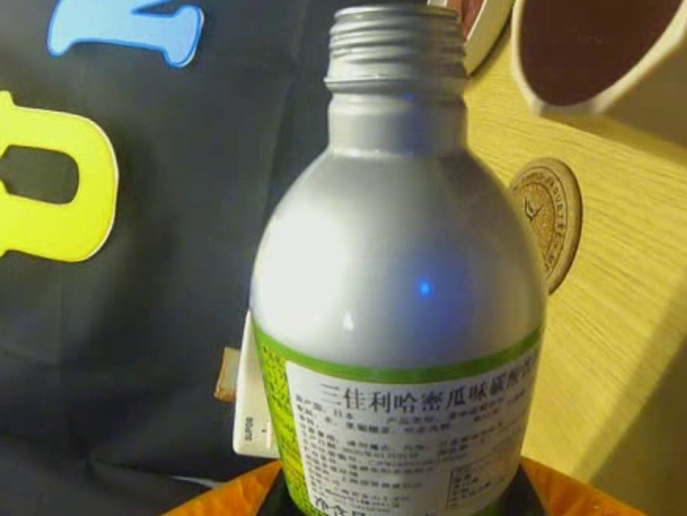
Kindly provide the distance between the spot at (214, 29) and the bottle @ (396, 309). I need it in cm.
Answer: roughly 81.1 centimetres
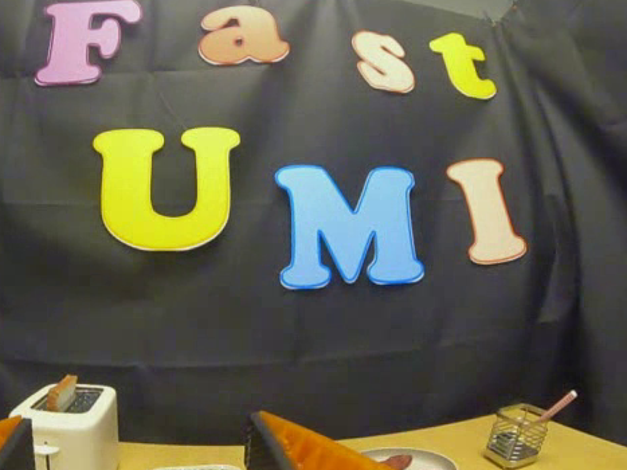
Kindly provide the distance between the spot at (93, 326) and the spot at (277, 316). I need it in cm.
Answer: roughly 37.8 centimetres
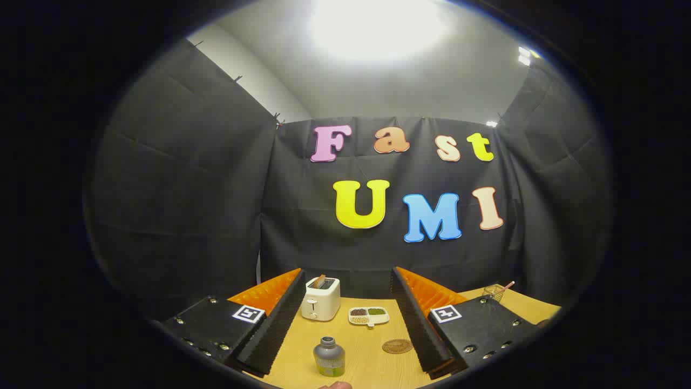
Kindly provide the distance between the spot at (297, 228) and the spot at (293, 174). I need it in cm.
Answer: roughly 39.4 centimetres
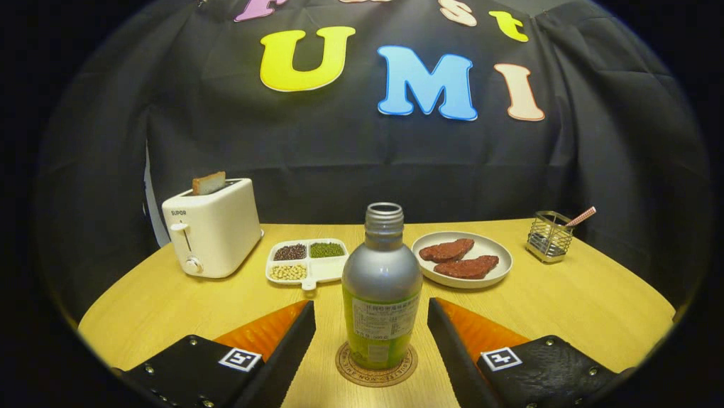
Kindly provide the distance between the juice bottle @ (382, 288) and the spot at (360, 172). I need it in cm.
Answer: roughly 57.3 centimetres
